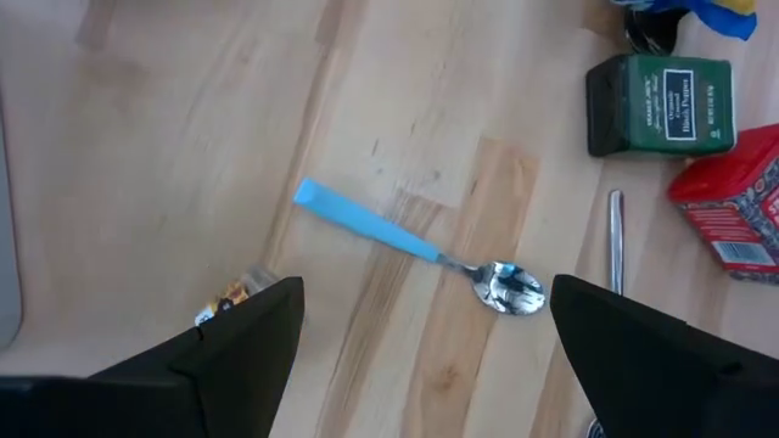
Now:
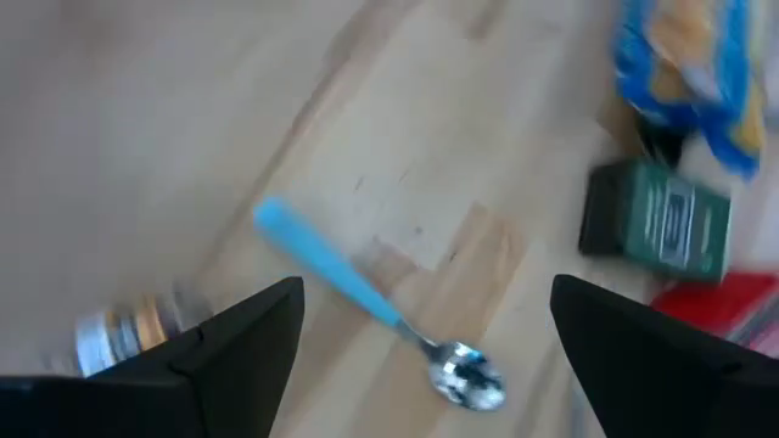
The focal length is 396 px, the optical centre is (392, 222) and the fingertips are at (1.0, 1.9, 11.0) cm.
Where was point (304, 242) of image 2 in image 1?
[341, 210]
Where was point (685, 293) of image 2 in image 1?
[701, 166]
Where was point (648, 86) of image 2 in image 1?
out of view
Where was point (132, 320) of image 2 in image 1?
[230, 303]
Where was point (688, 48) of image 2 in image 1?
out of view
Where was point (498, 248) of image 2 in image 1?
[512, 171]
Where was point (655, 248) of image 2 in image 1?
[661, 132]
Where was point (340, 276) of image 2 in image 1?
[379, 231]
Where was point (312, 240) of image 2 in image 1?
[347, 206]
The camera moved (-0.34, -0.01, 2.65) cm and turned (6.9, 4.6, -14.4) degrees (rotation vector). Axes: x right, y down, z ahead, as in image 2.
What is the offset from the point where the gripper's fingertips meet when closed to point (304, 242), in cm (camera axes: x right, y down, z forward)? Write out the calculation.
In image 1: (341, 210)
Lens distortion: small
With the camera's turn undone = (341, 210) rotated by (-6.9, -4.6, 14.4) degrees = (307, 241)
Shift in x = 307 - 304 = 3 px, too small to triangulate
Depth by eye ≈ 18.4 cm
Right of the camera = (x - centre x) · depth / focal length = (304 - 392) · 18.4 / 396 = -4.1 cm
Down from the camera = (y - centre y) · depth / focal length = (242 - 222) · 18.4 / 396 = 0.9 cm
From the fingertips = (right, down, depth) - fingertips = (-4.1, 0.9, 18.4) - (1.0, 1.9, 11.0) = (-5.1, -1.0, 7.4) cm
Between the fingers? no
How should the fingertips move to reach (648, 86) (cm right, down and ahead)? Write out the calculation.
In image 1: out of view, so can't triangulate
Depth by eye ≈ 21.7 cm
Right of the camera ≈ 14.2 cm
Down from the camera ≈ -7.5 cm
From the fingertips = (right, down, depth) - fingertips = (14.2, -7.5, 21.7) - (1.0, 1.9, 11.0) = (13.2, -9.4, 10.7) cm
Between the fingers? no
